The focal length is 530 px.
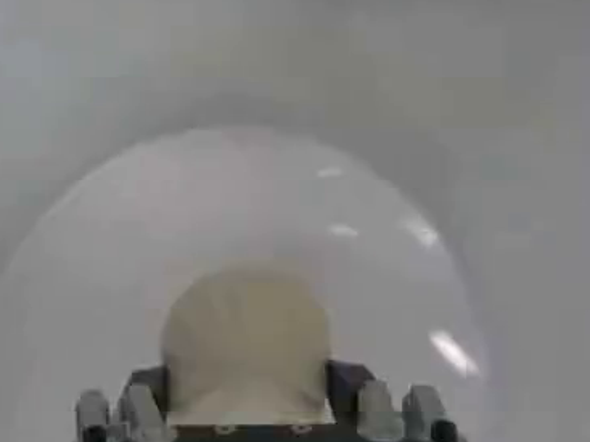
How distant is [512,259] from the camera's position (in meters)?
0.402

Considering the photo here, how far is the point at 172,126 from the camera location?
1.059 feet

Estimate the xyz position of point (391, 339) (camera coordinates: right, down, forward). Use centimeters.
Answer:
(6.1, 7.7, 34.7)

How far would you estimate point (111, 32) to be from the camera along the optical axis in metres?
0.317

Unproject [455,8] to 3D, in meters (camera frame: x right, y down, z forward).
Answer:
(0.117, -0.156, 0.414)

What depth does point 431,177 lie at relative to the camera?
0.386 metres

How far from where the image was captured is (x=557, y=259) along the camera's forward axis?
41.8cm

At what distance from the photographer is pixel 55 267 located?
0.273 meters

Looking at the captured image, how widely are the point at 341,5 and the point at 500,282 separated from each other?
0.740ft

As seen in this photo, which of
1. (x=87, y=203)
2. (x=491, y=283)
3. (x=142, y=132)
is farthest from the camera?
(x=491, y=283)

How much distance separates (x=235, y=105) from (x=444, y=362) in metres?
0.216

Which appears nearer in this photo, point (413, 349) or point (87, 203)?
point (87, 203)

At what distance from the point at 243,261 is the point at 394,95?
0.538ft

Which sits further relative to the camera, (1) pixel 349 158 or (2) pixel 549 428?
(2) pixel 549 428

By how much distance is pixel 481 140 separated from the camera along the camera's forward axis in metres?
0.406

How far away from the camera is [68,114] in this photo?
0.301 m

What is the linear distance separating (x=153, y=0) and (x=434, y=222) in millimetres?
239
